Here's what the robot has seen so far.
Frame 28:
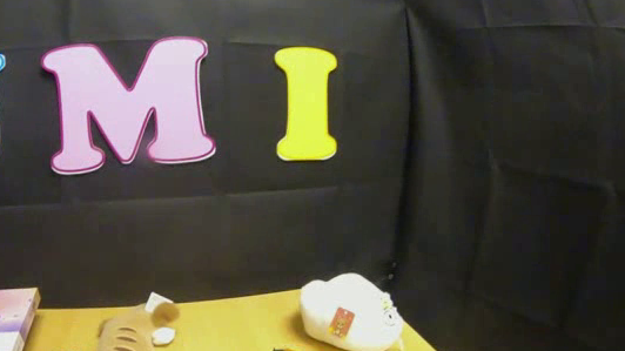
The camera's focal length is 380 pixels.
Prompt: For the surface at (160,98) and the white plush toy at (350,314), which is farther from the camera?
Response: The surface at (160,98)

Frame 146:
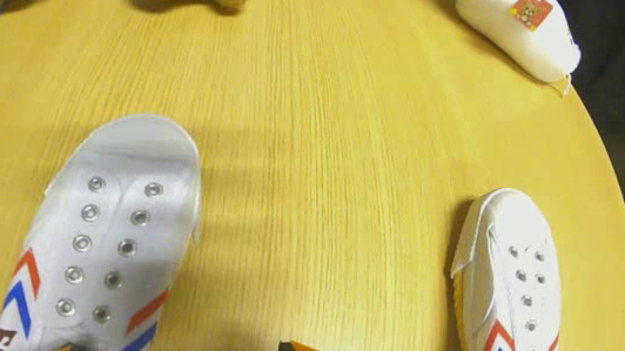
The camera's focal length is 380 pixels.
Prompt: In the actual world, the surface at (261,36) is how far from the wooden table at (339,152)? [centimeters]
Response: 15.7 cm

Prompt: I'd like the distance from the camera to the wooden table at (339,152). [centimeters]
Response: 28.2 cm

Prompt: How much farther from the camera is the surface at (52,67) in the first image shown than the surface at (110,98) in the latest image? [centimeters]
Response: 37.8 cm

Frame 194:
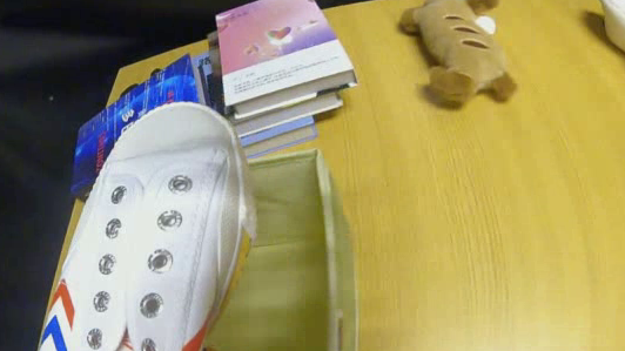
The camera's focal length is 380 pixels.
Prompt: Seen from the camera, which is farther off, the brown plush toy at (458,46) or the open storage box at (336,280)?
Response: The brown plush toy

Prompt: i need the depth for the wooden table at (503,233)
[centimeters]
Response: 37.6 cm

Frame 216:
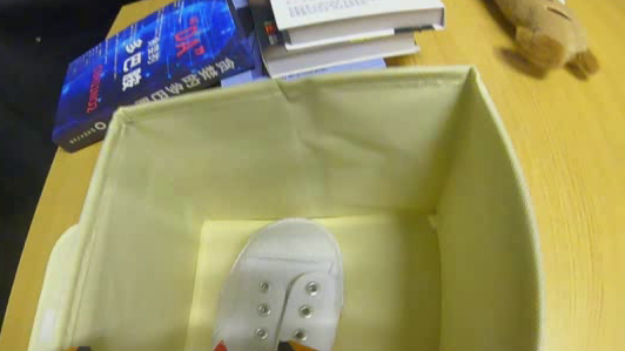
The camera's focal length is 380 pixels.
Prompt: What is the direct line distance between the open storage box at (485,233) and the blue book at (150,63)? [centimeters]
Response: 38.9 cm

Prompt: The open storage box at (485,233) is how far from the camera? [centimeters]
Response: 18.8 cm

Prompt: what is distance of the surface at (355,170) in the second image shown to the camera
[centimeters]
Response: 27.6 cm

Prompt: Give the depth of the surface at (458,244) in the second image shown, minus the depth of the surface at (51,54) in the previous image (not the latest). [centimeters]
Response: -46.1 cm

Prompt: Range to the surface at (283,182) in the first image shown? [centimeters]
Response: 92.1 cm

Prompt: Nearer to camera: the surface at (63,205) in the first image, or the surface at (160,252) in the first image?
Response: The surface at (63,205) in the first image

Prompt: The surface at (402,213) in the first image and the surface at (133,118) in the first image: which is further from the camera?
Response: The surface at (402,213) in the first image

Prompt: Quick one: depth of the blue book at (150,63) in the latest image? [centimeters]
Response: 39.9 cm

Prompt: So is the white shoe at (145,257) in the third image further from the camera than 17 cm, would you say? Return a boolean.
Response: False

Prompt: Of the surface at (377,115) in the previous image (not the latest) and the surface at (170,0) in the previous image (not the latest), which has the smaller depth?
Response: The surface at (377,115) in the previous image (not the latest)

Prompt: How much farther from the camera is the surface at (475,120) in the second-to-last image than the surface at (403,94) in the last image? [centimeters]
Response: 27.1 cm

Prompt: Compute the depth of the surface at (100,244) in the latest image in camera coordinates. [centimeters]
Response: 16.7 cm

